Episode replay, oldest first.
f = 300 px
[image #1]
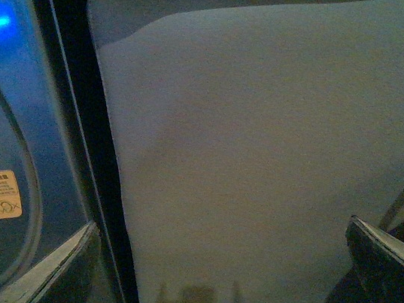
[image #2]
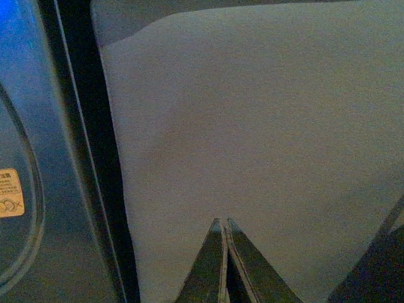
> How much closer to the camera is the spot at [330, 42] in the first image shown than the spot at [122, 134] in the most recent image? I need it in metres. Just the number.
0.045
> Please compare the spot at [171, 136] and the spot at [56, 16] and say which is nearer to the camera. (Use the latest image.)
spot at [56, 16]
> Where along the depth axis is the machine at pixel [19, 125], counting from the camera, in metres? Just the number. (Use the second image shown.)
0.264
